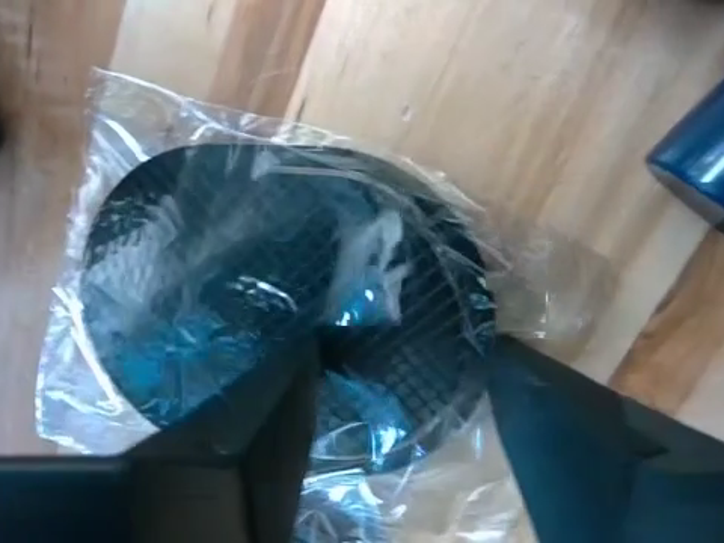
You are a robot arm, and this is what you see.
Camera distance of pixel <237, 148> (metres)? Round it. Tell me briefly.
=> In camera coordinates, pixel <237, 148> has a depth of 0.09 m.
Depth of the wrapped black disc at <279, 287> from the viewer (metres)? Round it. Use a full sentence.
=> In camera coordinates, the wrapped black disc at <279, 287> has a depth of 0.10 m.
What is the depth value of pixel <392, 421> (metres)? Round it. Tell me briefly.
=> The depth of pixel <392, 421> is 0.10 m.
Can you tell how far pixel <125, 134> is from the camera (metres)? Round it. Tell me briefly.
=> The depth of pixel <125, 134> is 0.10 m.
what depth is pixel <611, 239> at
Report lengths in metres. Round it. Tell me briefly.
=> The camera is separated from pixel <611, 239> by 0.09 m.
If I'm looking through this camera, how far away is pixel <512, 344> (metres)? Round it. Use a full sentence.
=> The distance between the camera and pixel <512, 344> comes out to 0.09 m.
